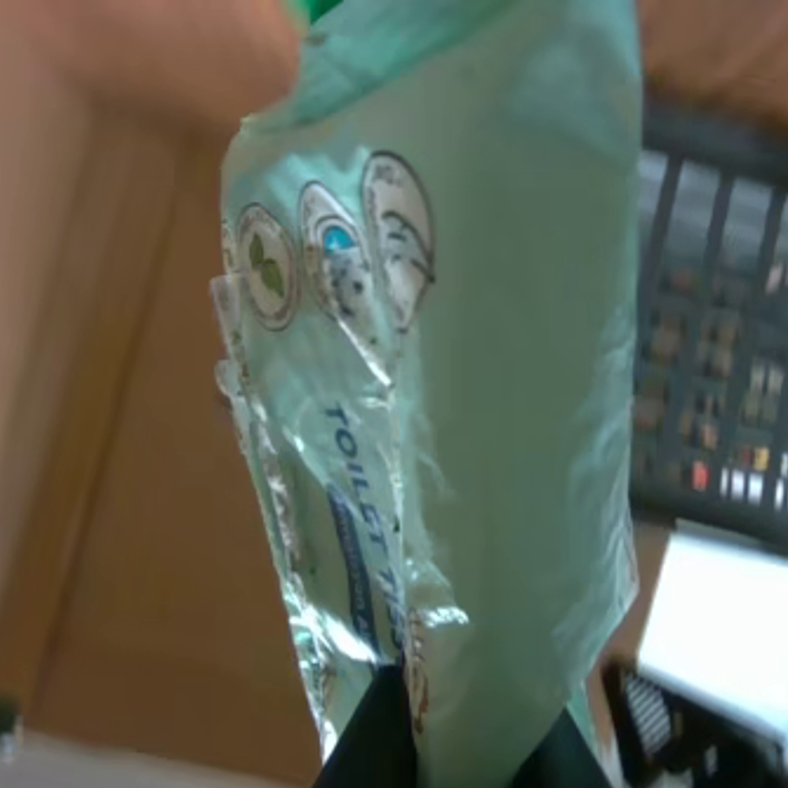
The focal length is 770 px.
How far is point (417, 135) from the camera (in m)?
0.070
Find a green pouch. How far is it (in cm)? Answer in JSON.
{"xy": [424, 290], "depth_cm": 7.0}
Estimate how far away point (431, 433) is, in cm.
7.1
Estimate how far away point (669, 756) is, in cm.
41.6
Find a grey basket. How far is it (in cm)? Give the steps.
Pixel: (744, 245)
Opposite edges: (712, 523), (749, 128)
Apparent size = √((749 - 712)² + (523 - 128)²) = 397 px
Physical size ≈ 26.0 cm
Distance from the camera = focal length × physical size / apparent size = 770 × 26.0 / 397 = 50.4 cm
